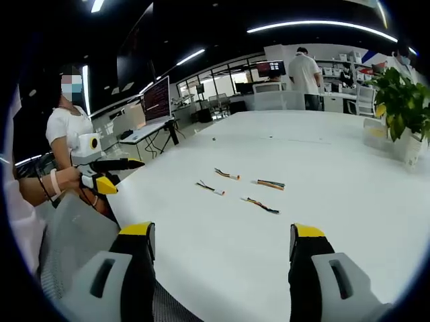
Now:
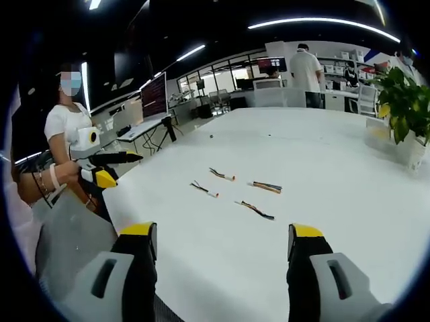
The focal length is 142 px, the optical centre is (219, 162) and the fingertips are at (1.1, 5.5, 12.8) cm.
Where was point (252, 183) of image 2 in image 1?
[257, 181]
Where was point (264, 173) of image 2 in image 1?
[267, 171]
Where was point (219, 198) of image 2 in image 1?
[225, 196]
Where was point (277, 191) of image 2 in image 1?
[280, 188]
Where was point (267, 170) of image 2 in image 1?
[270, 169]
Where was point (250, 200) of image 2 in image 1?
[255, 197]
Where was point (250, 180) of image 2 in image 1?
[255, 179]
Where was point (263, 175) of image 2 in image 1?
[266, 173]
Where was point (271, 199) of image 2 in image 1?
[275, 195]
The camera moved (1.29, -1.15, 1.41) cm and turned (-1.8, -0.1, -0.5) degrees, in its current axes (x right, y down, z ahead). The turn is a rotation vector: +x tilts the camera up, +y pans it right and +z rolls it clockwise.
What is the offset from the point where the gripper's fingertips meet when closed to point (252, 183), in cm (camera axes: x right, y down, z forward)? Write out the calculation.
Same point in image 1: (257, 181)
Lens distortion: small
With the camera's turn undone = (257, 181) rotated by (1.8, 0.1, 0.5) degrees = (257, 177)
Shift in y = 177 − 183 = -6 px, too small to triangulate
Estimated depth ≈ 31.9 cm
Right of the camera ≈ 7.8 cm
Down from the camera ≈ 4.9 cm
From the fingertips = (right, down, depth) − fingertips = (7.8, 4.9, 31.9) − (1.1, 5.5, 12.8) = (6.7, -0.6, 19.1) cm
Between the fingers? no
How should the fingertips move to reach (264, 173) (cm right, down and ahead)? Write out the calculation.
Same point in image 1: (267, 171)
Lens distortion: small
With the camera's turn undone = (267, 171) rotated by (1.8, 0.1, 0.5) degrees = (267, 167)
Shift in y = 167 − 173 = -6 px, too small to triangulate
Estimated depth ≈ 34.3 cm
Right of the camera ≈ 11.3 cm
Down from the camera ≈ 2.7 cm
From the fingertips = (right, down, depth) − fingertips = (11.3, 2.7, 34.3) − (1.1, 5.5, 12.8) = (10.2, -2.8, 21.5) cm
Between the fingers? no
